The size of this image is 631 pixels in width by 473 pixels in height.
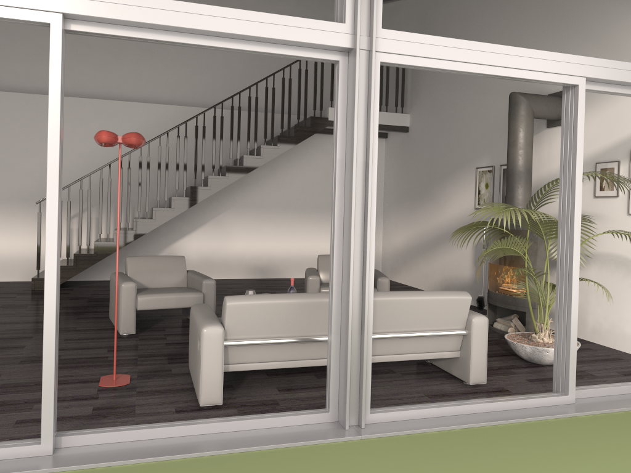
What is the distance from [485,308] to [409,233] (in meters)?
2.45

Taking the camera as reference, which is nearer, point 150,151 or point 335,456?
point 335,456

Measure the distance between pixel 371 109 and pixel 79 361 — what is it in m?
3.12

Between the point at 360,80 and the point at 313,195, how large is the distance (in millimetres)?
7001

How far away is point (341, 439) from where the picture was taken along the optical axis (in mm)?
3025

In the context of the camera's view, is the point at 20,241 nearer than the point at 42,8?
No

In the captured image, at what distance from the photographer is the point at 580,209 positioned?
3.67 m

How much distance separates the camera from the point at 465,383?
410 centimetres

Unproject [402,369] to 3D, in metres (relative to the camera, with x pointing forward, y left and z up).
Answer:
(4.43, -0.70, -1.25)

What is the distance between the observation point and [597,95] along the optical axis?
5611 mm

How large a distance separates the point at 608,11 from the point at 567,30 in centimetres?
56

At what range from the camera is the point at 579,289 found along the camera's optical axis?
5780 millimetres

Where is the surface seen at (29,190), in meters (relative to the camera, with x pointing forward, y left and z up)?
(8.74, 4.57, 0.40)

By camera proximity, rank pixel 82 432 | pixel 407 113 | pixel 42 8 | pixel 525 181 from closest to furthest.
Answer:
1. pixel 42 8
2. pixel 82 432
3. pixel 525 181
4. pixel 407 113

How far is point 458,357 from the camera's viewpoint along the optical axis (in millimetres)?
4149

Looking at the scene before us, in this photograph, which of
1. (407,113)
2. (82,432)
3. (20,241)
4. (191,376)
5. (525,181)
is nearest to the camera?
(82,432)

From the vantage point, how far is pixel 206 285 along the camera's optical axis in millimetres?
5595

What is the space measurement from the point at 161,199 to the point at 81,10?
6827mm

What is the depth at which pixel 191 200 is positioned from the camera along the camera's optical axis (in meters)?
8.53

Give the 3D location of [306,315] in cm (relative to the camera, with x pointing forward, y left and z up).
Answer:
(364, 6, -67)

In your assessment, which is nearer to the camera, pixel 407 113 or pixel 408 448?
pixel 408 448

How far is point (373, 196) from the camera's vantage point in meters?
3.22

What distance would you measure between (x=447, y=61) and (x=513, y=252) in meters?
2.06
